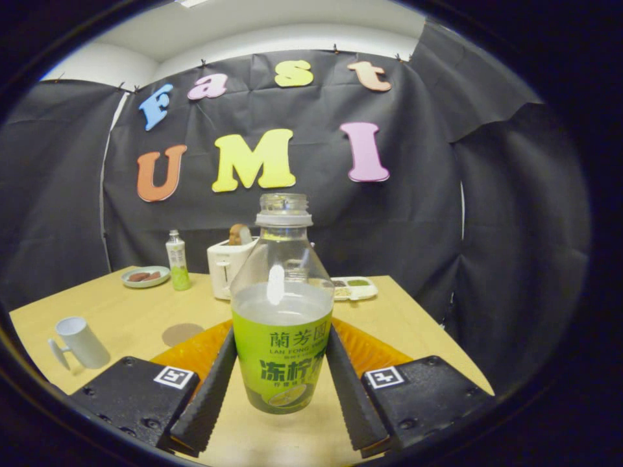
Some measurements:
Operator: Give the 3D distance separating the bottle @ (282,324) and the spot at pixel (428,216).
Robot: 835 millimetres
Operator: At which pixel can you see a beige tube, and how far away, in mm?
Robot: Beige tube not visible
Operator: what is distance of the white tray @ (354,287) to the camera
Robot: 591 millimetres
